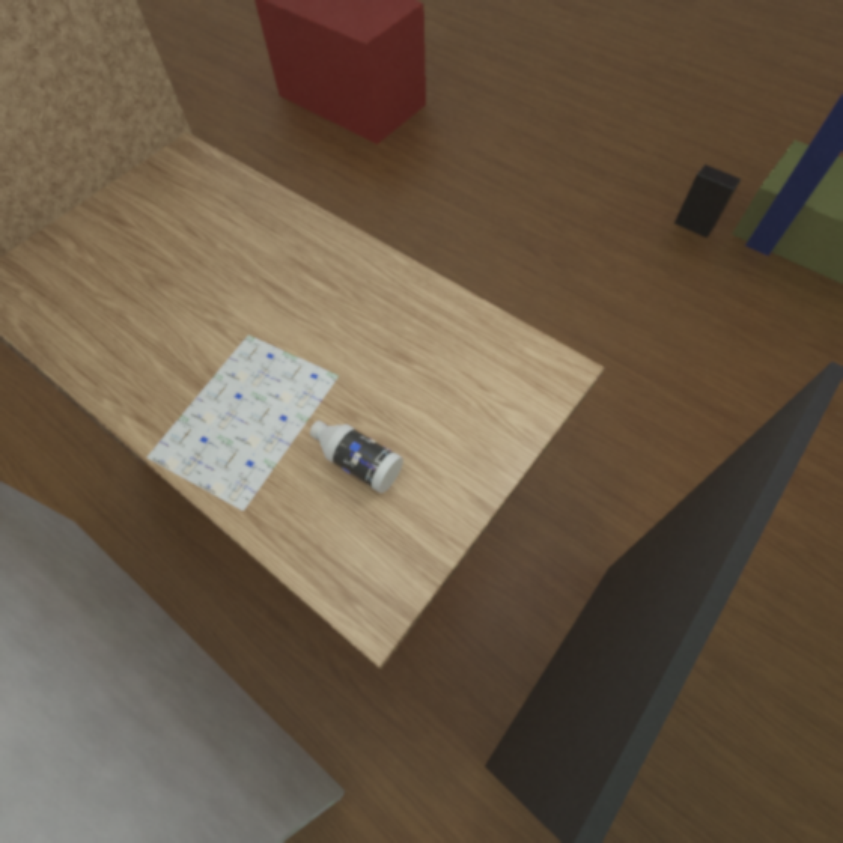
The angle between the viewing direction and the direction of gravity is 28°.
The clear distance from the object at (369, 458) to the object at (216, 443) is 42mm.
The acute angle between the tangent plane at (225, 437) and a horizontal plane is 0°.
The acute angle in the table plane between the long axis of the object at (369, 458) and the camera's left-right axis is 34°.
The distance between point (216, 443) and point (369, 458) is 296mm.
